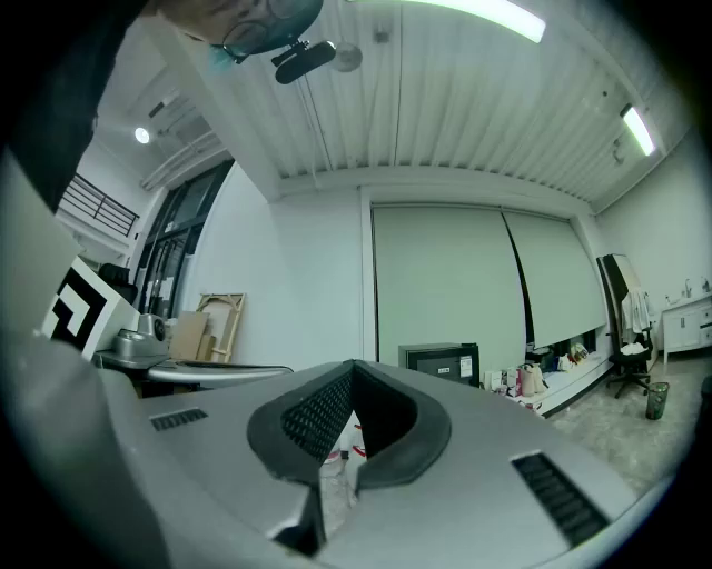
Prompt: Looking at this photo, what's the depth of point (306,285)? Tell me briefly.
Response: Around 1.58 m.

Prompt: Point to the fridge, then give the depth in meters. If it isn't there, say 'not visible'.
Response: (443,362), 0.76 m

